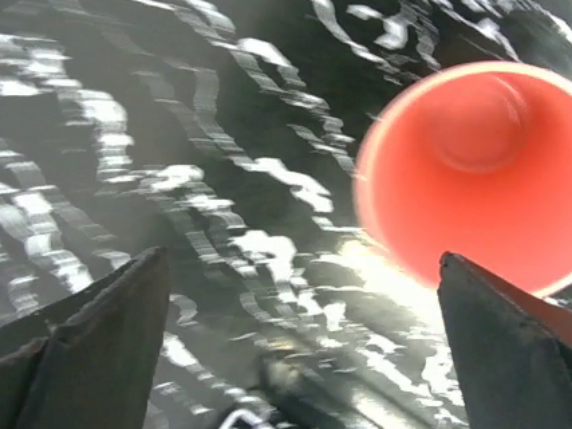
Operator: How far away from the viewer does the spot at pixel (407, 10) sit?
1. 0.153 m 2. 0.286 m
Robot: 2
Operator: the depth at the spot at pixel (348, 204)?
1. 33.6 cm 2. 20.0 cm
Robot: 1
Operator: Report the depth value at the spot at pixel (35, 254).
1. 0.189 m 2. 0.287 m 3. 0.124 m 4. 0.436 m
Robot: 4
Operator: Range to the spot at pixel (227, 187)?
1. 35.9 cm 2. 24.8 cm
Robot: 1
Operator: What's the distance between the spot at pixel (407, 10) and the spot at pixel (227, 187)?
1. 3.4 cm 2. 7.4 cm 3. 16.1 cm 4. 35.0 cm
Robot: 3
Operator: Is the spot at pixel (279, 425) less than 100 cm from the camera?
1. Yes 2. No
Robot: 1
